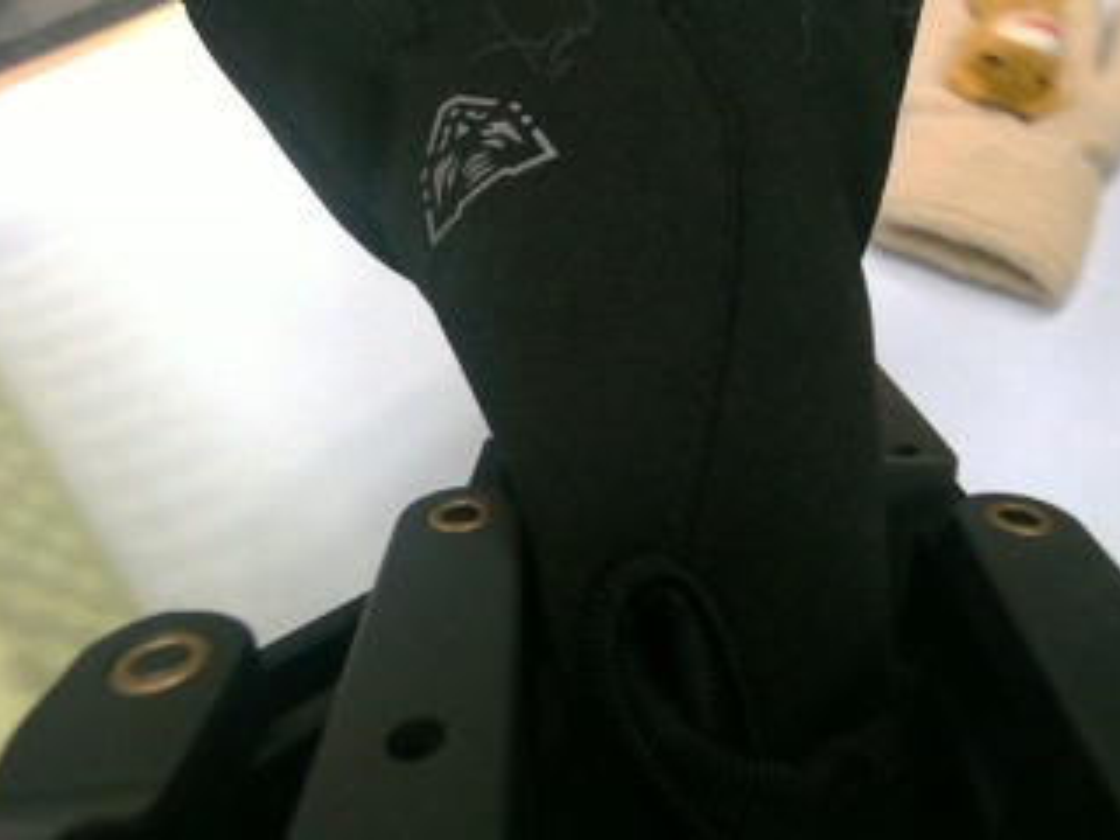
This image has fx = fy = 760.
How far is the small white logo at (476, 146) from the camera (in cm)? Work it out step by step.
Physical span ≈ 1.4 cm
Opposite edges: (422, 186), (527, 110)
Apparent span = sqrt((527 - 422)^2 + (186 - 110)^2) = 130 px
Depth = focal length * physical span / apparent span = 760 * 1.4 / 130 = 8.2 cm
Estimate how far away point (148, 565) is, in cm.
21.1
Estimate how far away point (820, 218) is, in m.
0.08
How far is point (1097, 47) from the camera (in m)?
0.29
